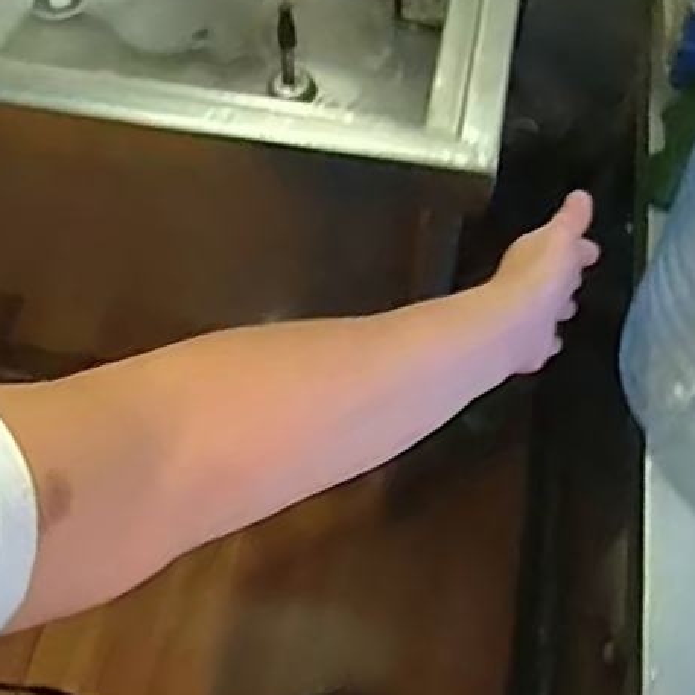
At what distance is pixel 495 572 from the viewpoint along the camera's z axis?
1.35 m

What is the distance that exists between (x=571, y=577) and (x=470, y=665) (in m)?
0.18

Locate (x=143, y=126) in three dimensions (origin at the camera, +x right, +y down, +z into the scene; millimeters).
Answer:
(-126, -139, 591)

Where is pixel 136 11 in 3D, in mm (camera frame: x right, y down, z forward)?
(-265, -423, 1169)

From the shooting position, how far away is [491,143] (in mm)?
572

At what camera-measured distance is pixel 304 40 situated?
113.0cm

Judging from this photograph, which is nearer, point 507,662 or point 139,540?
point 139,540

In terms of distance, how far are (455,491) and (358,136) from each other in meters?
0.83

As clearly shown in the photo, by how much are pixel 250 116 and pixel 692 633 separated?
49.1cm

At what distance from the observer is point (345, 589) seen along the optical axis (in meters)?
1.38

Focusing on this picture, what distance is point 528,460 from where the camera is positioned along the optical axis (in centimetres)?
131.1

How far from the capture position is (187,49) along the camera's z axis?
1163mm

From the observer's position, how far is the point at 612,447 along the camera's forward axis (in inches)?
50.47

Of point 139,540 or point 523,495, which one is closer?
point 139,540

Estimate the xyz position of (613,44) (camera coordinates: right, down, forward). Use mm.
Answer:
(310, -351, 1043)

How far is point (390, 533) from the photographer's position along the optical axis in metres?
1.35

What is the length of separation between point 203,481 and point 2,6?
953 millimetres

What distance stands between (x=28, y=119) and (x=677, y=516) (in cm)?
54.2

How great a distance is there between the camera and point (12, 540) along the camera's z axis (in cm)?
28.5

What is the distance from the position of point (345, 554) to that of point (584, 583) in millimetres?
324
